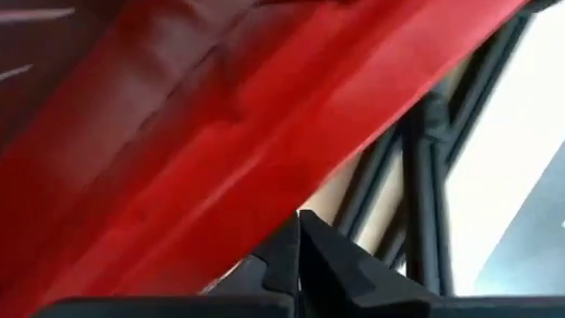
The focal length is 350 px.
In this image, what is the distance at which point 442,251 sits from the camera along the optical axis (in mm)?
216

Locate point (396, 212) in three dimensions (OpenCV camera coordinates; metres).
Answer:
(0.103, 0.049, 0.322)

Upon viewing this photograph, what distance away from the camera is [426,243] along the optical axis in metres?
0.216

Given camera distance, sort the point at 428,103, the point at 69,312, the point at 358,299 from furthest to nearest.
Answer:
the point at 428,103, the point at 358,299, the point at 69,312

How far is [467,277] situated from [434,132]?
0.699 feet

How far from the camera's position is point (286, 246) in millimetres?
78

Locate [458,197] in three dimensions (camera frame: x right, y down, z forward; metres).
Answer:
(0.166, 0.037, 0.336)

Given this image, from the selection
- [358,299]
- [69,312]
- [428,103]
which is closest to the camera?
[69,312]

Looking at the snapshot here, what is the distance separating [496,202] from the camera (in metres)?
0.349

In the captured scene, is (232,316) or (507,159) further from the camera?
(507,159)

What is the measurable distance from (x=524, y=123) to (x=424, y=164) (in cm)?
14.1

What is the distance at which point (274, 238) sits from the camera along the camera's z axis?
8.3 cm

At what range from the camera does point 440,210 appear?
0.755 feet

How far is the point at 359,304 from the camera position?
0.185 ft

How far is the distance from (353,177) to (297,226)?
22.5cm

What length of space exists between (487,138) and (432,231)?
5.66 inches

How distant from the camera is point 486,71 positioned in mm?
289

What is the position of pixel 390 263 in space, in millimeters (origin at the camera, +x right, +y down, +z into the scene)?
(103, 100, 335)

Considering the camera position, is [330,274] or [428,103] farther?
[428,103]

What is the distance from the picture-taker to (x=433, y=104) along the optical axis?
0.267 m

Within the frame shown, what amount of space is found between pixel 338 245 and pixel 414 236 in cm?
16.2

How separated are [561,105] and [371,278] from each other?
34.9 centimetres
